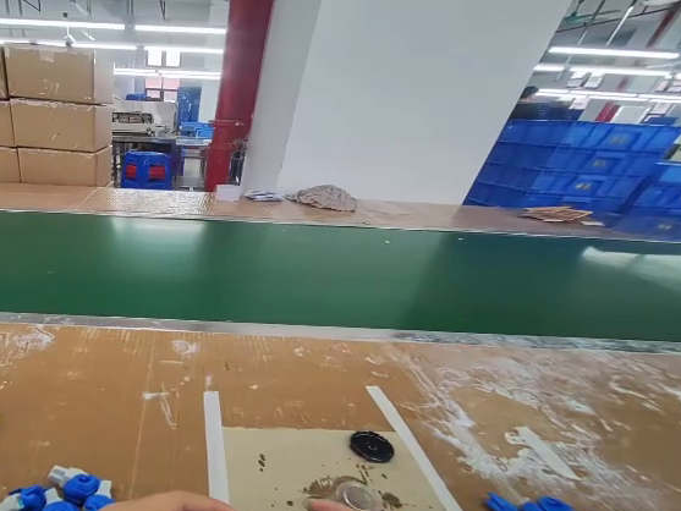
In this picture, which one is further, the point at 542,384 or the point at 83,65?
the point at 83,65

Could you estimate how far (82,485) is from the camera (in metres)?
0.226

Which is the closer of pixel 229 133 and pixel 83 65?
pixel 83 65

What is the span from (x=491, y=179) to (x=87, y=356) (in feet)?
7.340

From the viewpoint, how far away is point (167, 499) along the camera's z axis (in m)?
0.199

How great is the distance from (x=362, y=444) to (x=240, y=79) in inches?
76.61

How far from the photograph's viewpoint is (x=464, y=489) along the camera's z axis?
374 mm

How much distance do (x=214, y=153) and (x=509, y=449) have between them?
73.76 inches

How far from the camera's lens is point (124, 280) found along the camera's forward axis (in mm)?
1330

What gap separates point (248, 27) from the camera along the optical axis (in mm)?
1707

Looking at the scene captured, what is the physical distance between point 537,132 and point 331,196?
45.42 inches

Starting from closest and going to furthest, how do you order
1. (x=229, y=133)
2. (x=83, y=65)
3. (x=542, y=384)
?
1. (x=542, y=384)
2. (x=83, y=65)
3. (x=229, y=133)

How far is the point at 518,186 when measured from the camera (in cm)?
222.7

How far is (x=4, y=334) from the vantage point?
0.362 meters

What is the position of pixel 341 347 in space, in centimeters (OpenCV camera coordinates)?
(0.0, 15.3, 53.4)

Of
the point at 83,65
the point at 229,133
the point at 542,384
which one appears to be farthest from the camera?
the point at 229,133

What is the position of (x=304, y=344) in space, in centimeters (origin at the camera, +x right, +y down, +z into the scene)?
(-4.3, 15.0, 51.8)

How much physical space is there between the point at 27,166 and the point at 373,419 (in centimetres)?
159.5

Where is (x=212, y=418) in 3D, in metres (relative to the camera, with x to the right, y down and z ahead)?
(-0.112, 0.205, 0.349)

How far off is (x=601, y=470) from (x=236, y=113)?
1877 mm

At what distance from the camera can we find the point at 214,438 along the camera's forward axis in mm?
327

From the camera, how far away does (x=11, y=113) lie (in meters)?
1.127
